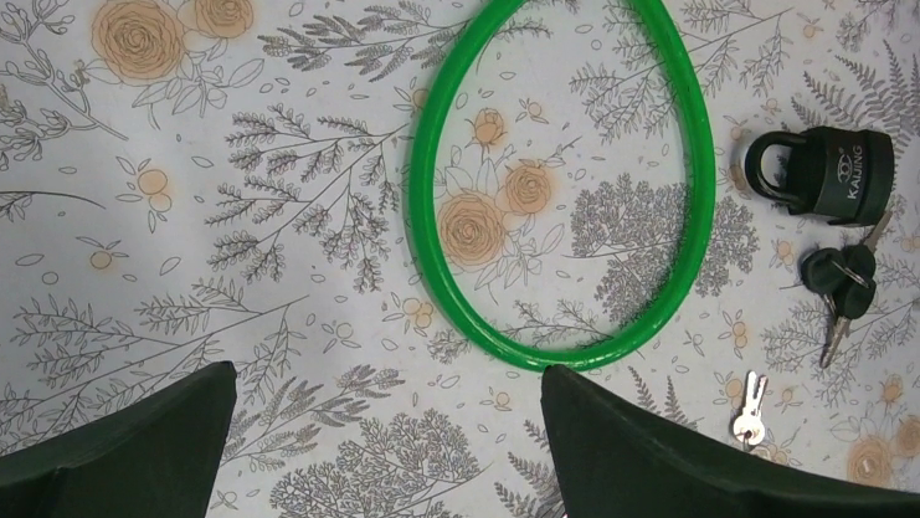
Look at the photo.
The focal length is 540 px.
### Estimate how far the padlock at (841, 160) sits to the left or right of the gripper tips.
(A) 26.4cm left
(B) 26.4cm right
B

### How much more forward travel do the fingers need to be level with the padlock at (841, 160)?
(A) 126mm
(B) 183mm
B

